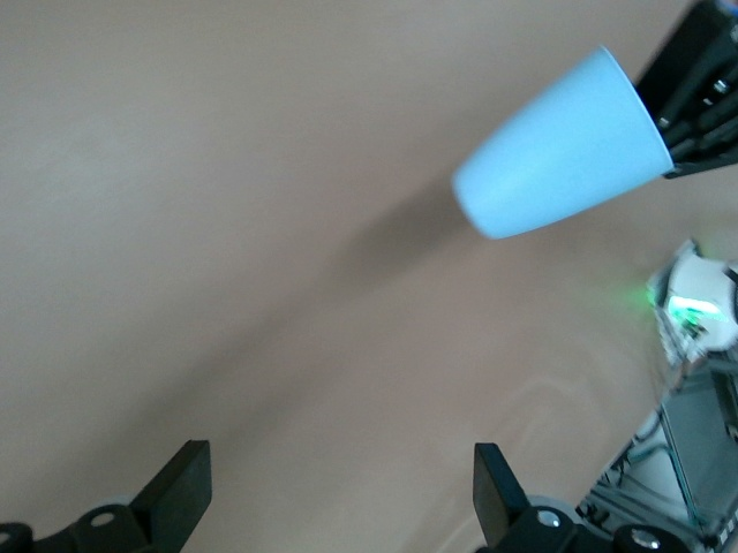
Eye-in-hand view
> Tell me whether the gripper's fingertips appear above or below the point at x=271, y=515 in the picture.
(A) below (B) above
B
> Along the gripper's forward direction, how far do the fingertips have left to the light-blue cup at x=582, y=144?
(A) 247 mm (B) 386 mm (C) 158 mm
C
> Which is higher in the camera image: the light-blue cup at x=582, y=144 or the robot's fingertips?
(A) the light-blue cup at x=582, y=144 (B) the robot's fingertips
A
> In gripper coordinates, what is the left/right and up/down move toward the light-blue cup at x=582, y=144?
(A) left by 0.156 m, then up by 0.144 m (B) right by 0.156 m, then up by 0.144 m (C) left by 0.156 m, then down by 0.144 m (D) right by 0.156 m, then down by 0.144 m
B
